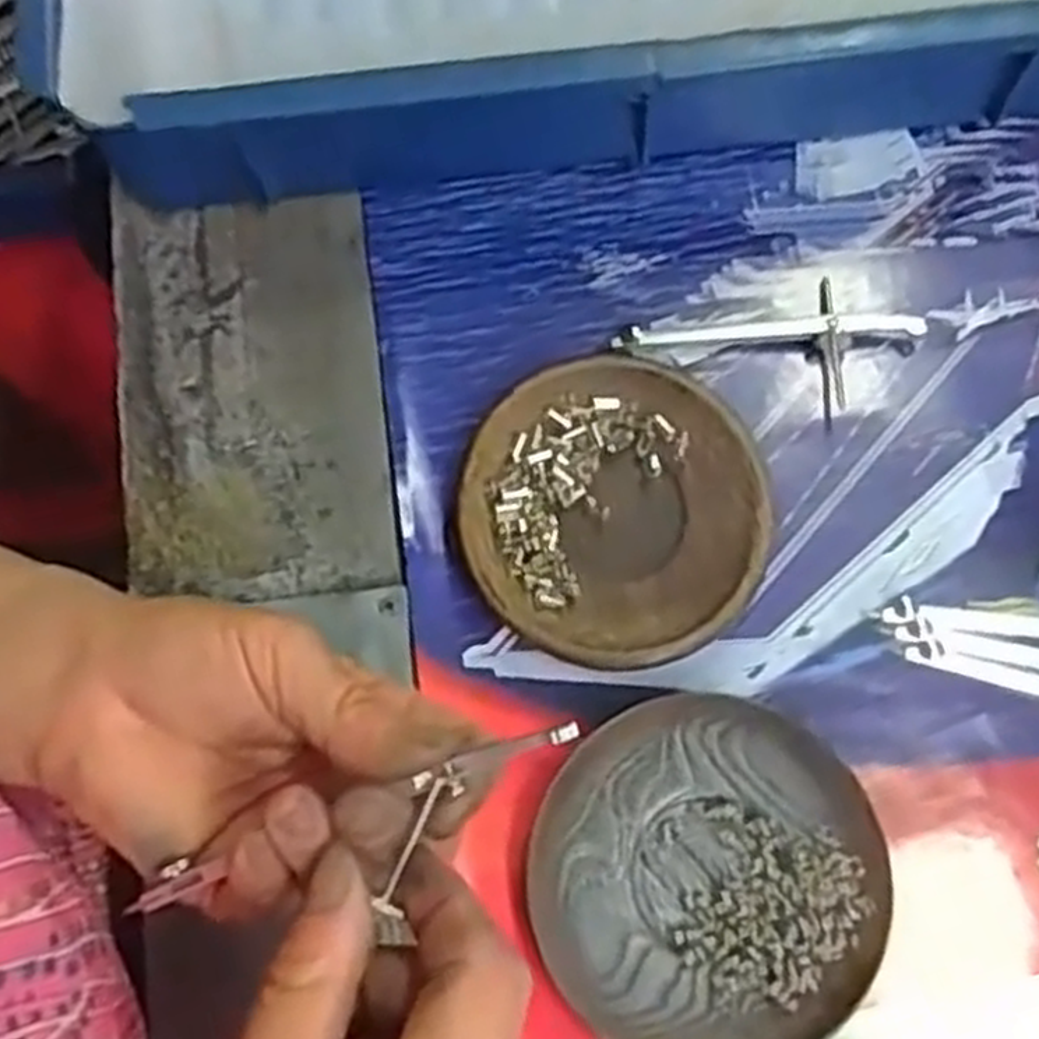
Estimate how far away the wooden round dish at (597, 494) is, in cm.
41.0
